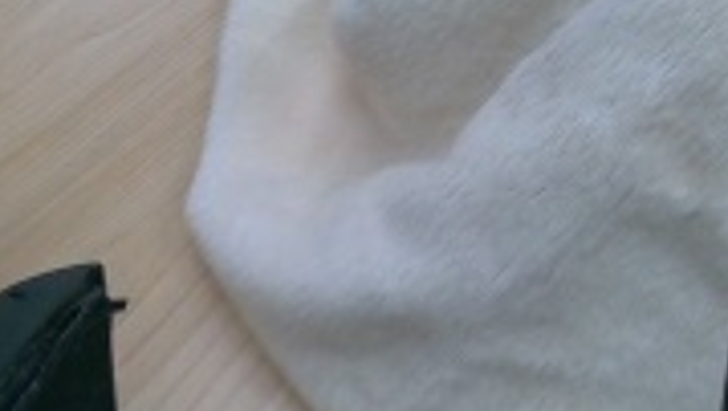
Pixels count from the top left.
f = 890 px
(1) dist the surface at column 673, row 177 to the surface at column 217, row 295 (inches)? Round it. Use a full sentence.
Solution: In the real scene, the surface at column 673, row 177 and the surface at column 217, row 295 are separated by 6 inches, point to point.
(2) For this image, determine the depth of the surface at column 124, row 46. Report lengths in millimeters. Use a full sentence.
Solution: In this image, the depth of the surface at column 124, row 46 is roughly 353 millimeters.
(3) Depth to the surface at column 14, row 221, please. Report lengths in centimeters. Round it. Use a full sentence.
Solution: The surface at column 14, row 221 has a depth from the camera of 31 centimeters.
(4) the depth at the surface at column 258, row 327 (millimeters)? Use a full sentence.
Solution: The z-distance from the camera to the surface at column 258, row 327 is 273 millimeters.
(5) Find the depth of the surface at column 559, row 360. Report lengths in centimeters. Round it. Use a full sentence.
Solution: Looking through the camera, the surface at column 559, row 360 is about 22 centimeters away.
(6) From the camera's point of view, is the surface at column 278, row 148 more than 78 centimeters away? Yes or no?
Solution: no
